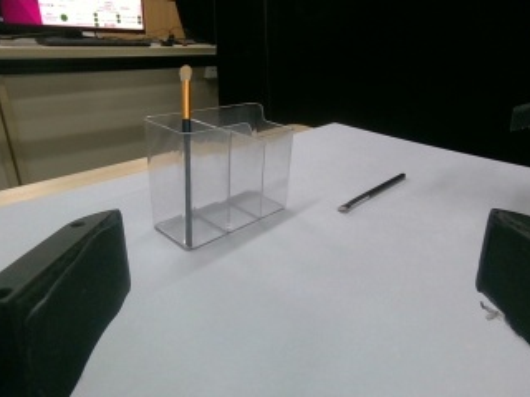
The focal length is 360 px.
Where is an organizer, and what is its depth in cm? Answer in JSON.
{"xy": [221, 162], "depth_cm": 28.6}
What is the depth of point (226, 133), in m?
0.279
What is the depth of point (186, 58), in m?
1.297
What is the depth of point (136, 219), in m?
0.340
